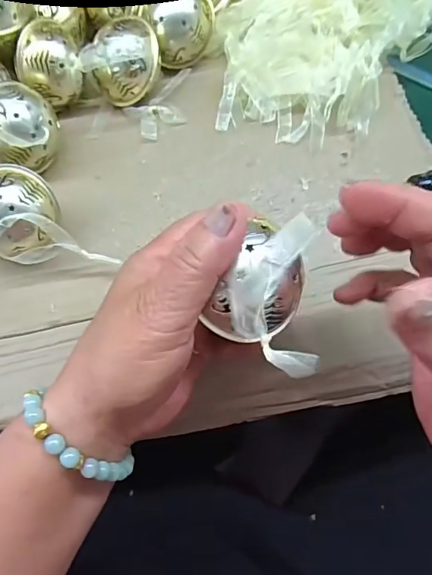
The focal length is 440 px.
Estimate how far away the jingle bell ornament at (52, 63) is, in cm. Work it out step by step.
Edge pixels: (53, 20), (53, 107)
Real size ≈ 6.8 cm
Size in pixels = 107 - 20 = 87 px
Depth = focal length * real size / size in pixels = 440 * 6.8 / 87 = 34.4 cm
